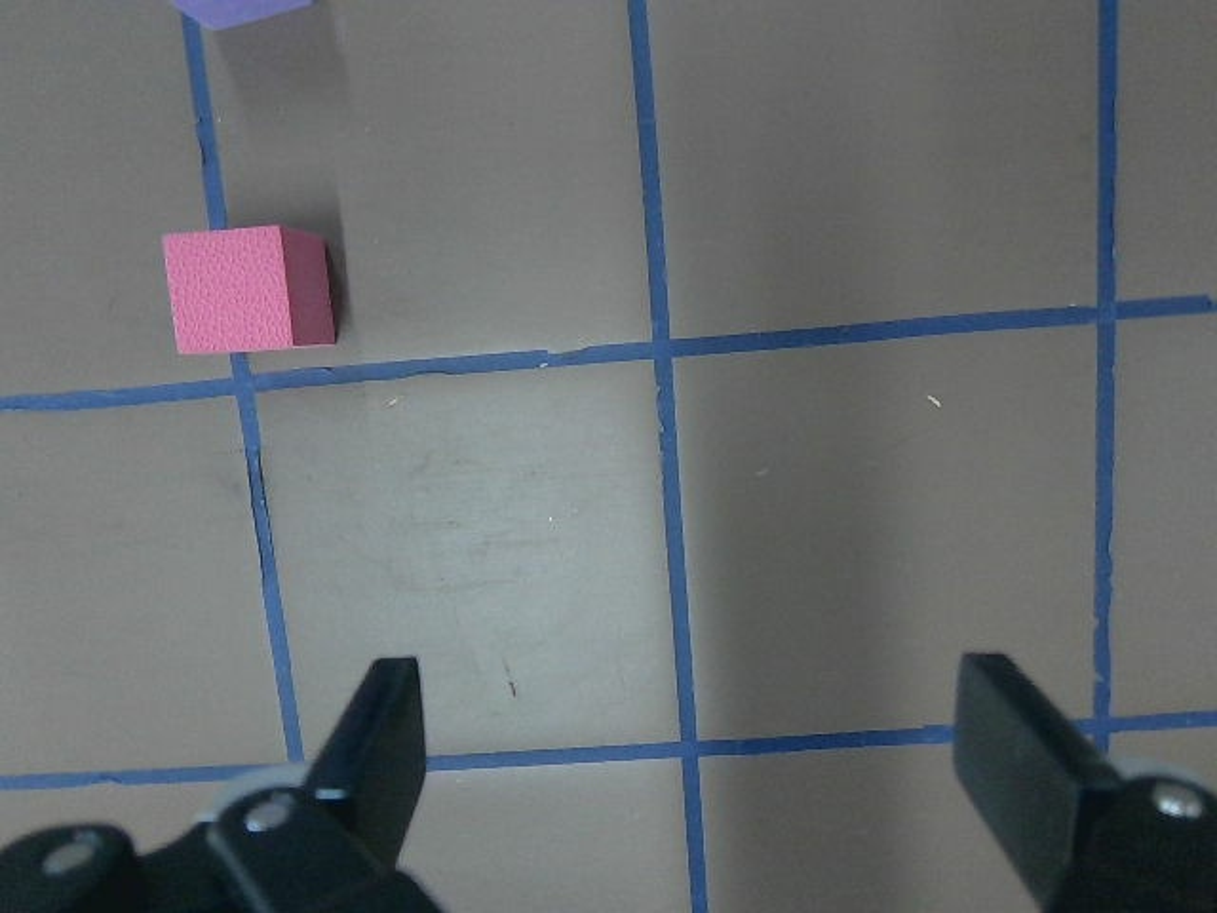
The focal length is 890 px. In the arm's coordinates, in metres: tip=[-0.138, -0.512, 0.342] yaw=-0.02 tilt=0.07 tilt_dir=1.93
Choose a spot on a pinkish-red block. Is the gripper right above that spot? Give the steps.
Pinkish-red block: pixel (248, 286)
Spot straight below the gripper: (675, 434)
Error right in the image ≈ -0.212 m
Error up in the image ≈ 0.084 m
Image right, in the arm's axes = (cos(yaw), sin(yaw)) = (cos(-0.02), sin(-0.02)) = (1.000, -0.020)
Image up, in the arm's axes = (-sin(yaw), cos(yaw)) = (0.020, 1.000)
Move = error right × image right + error up × image up = -0.212 × (1.000, -0.020) + 0.084 × (0.020, 1.000) = (-0.210, 0.088) m
Goal = tip + move = (-0.138, -0.512) + (-0.210, 0.088) = (-0.348, -0.424) m
Length of the move = √((-0.210)² + 0.088²) = 0.228 m
Lined up (within 0.02 m)? 0.228 ≥ 0.02, so no
